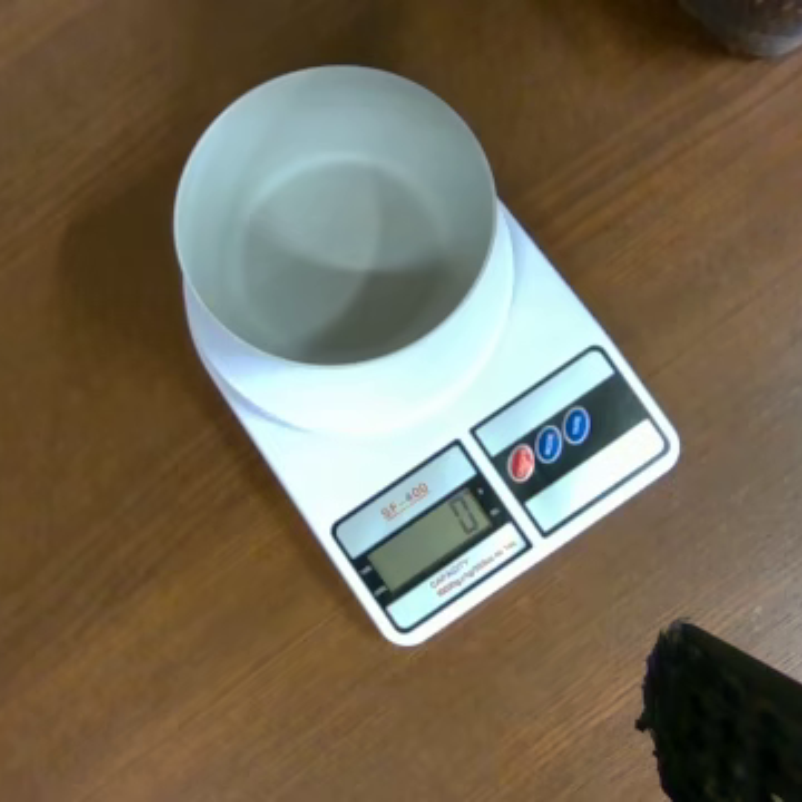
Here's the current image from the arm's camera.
Operator: how far ahead of the gripper tips is the white scale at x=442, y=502 along its axis
Measure in centimetres. Leave out the unit.
Robot: 19
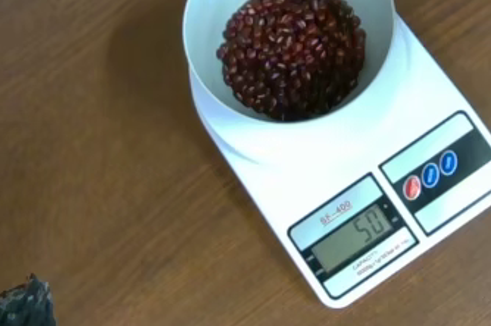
Operator: how far ahead of the gripper tips is the scale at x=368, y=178 along its axis
Measure in centimetres. Leave out the unit.
Robot: 20
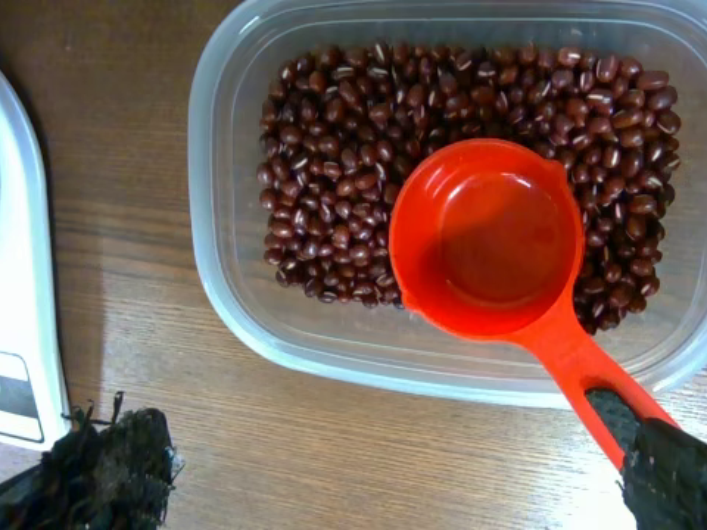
Operator: how far ahead of the gripper tips is the bowl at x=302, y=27 along its axis
Measure in centimetres. Leave out the unit.
Robot: 9
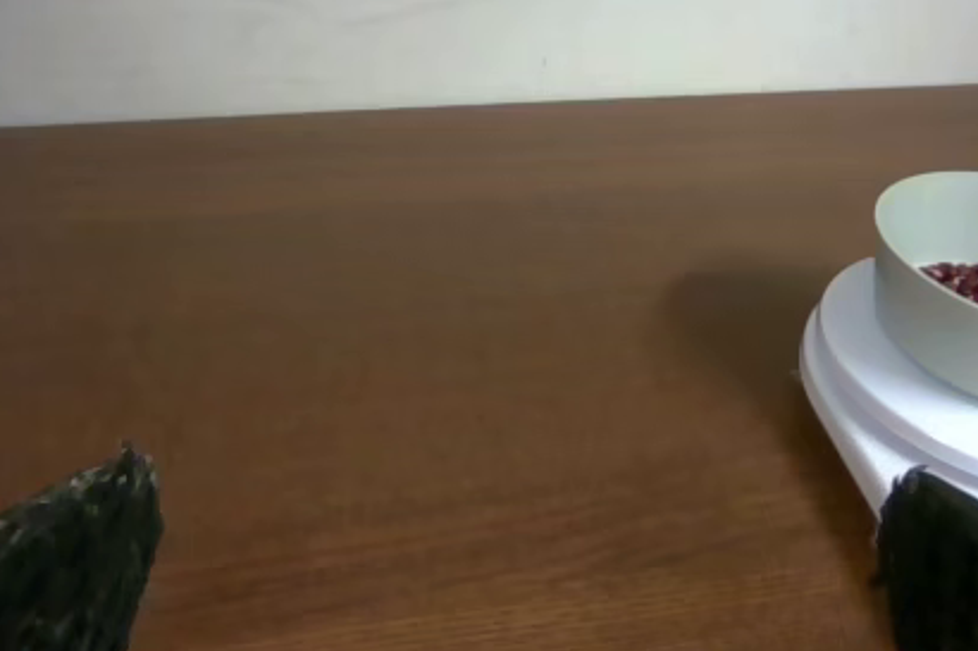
Operator: how far ahead of the gripper tips is the bowl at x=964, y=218 along its axis
Measure in centimetres. Leave out the unit.
Robot: 25
